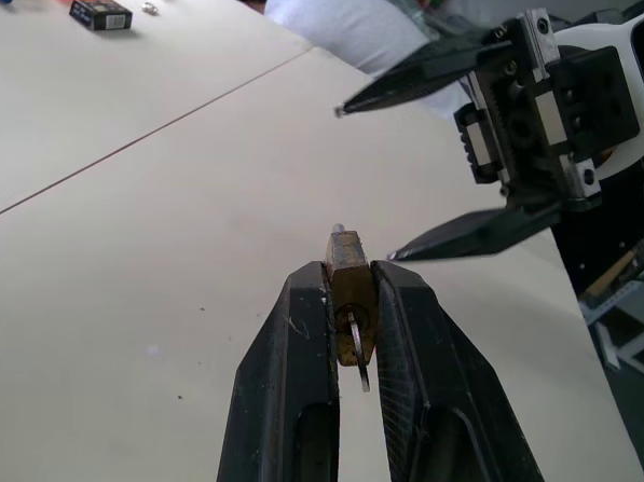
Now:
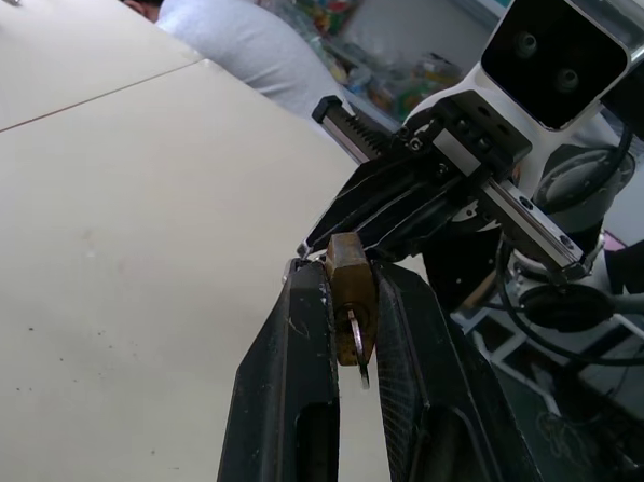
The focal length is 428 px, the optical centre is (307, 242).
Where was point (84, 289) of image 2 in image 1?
[239, 273]
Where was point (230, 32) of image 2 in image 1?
[335, 18]
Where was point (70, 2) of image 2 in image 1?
[195, 6]
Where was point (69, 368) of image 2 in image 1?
[235, 346]
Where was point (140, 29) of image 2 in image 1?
[256, 25]
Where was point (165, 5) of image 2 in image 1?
[270, 2]
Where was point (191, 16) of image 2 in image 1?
[297, 6]
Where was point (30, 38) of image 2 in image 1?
[168, 43]
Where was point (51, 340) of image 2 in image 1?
[217, 320]
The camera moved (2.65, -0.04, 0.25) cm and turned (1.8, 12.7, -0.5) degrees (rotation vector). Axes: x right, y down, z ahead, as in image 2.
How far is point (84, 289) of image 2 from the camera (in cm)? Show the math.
Same point in image 1: (239, 273)
Lens distortion: small
Corrected for the turn = (239, 273) rotated by (-1.8, -12.7, 0.5) degrees = (136, 288)
Shift in x = 136 − 84 = 52 px
Pixels from centre = 136 − 307 = -171 px
Depth = (focal length × move right − pixels from centre × move ahead) ÷ shift = (428 × 2.65 − (-171) × 0.25) ÷ 52 = (1134.2 − (-42.75)) ÷ 52 = 1176.95 ÷ 52 = 22.6 cm
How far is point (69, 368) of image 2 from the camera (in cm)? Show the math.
Same point in image 1: (235, 346)
Lens distortion: small
Corrected for the turn = (235, 346) rotated by (-1.8, -12.7, 0.5) degrees = (130, 367)
Shift in x = 130 − 69 = 61 px
Pixels from centre = 130 − 307 = -177 px
Depth = (focal length × move right − pixels from centre × move ahead) ÷ shift = (428 × 2.65 − (-177) × 0.25) ÷ 61 = (1134.2 − (-44.25)) ÷ 61 = 1178.45 ÷ 61 = 19.3 cm
